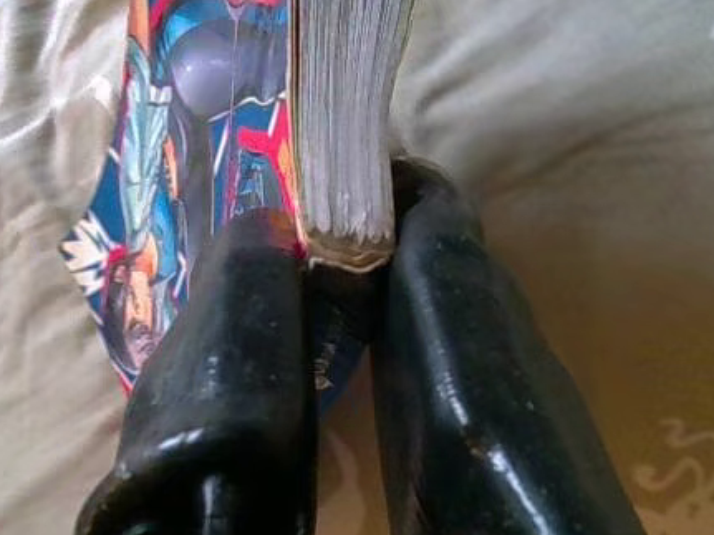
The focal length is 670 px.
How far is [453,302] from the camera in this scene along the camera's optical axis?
0.214 ft

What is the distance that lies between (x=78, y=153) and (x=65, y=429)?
0.405ft

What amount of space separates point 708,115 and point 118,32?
240 millimetres

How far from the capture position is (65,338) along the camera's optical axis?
283mm

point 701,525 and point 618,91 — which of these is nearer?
point 701,525

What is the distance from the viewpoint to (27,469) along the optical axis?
0.28m

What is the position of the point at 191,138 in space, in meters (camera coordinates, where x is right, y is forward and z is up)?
(-0.046, 0.184, 0.036)

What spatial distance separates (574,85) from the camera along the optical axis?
0.662 feet

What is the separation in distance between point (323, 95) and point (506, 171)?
0.14 metres

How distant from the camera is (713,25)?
0.19 m

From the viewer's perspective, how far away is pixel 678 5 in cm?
19.4

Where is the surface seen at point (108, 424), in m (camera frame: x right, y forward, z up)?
(-0.103, 0.266, -0.065)

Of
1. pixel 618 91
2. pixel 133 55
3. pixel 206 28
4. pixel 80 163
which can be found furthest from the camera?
pixel 80 163

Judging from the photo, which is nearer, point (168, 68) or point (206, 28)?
point (206, 28)

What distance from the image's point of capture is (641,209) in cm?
18.6

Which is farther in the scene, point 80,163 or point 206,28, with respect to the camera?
point 80,163

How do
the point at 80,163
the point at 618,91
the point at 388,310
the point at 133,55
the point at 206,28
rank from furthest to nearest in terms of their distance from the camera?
the point at 80,163, the point at 133,55, the point at 618,91, the point at 206,28, the point at 388,310

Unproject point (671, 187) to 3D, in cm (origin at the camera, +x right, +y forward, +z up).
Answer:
(8.4, 18.4, 2.1)

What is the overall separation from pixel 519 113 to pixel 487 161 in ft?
0.06

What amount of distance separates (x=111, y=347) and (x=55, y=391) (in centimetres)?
3.2

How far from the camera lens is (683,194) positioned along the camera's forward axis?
0.599 feet

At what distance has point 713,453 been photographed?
17.1cm

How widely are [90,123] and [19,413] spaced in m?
0.14
